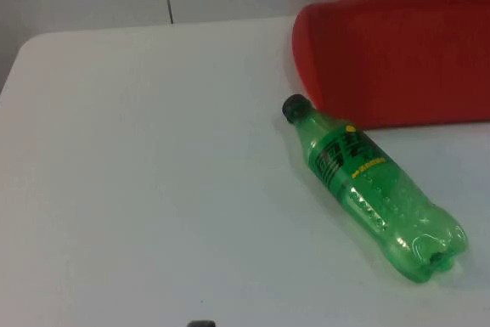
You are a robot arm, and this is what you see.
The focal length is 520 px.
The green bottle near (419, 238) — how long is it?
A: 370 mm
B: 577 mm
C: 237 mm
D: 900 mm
C
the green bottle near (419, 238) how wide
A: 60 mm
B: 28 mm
A
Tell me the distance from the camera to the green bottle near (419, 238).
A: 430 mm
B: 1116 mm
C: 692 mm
A
